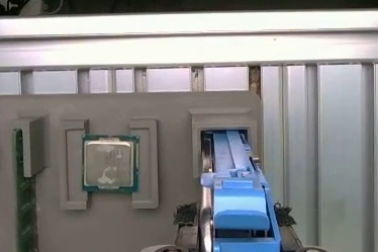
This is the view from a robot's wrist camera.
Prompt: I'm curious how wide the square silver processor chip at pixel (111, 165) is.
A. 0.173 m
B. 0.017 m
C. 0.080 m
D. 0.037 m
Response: D.

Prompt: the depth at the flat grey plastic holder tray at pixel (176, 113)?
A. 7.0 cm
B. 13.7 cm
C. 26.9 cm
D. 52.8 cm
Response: C.

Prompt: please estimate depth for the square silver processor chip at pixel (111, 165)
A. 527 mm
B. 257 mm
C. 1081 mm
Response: B.

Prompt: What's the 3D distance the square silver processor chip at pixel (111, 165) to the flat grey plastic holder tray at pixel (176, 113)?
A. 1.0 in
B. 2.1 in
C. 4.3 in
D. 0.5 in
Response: B.

